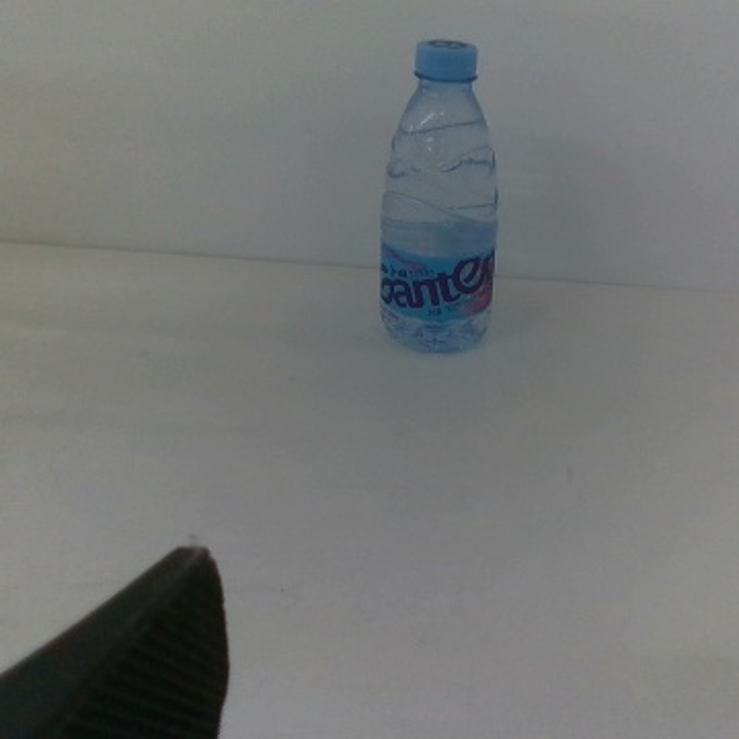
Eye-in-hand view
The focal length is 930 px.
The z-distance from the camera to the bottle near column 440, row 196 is 49 cm.
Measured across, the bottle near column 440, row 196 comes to 6 cm.
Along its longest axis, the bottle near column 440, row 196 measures 17 cm.
